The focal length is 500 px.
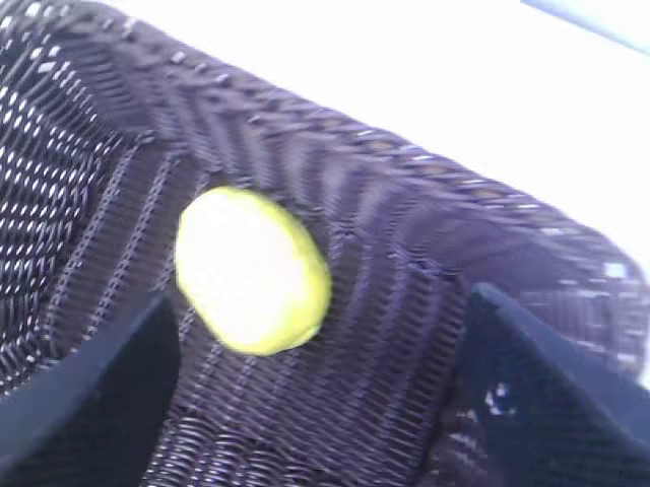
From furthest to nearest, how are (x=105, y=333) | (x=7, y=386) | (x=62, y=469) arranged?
(x=7, y=386) → (x=105, y=333) → (x=62, y=469)

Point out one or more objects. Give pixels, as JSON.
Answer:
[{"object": "lemon", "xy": [252, 270]}]

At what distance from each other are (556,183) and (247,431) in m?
0.23

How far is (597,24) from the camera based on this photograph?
29.7 centimetres

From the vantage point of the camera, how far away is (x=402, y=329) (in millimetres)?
293

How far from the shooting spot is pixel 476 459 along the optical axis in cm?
26.1

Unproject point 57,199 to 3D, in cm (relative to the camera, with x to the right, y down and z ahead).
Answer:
(-16.1, -1.5, 30.0)

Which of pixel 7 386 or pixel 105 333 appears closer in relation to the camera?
pixel 105 333

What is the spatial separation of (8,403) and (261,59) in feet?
0.88

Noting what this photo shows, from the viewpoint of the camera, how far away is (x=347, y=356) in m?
0.29

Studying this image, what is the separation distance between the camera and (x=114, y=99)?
0.904 feet

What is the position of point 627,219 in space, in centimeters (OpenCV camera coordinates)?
(17.2, -0.3, 28.9)

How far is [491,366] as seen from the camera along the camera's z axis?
106mm

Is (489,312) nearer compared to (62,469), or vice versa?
(62,469)

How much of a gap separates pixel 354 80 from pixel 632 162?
168 mm

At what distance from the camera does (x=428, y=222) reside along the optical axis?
0.25 metres

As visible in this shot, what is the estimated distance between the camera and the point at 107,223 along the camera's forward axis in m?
0.31

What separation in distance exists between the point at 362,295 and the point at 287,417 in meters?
0.08
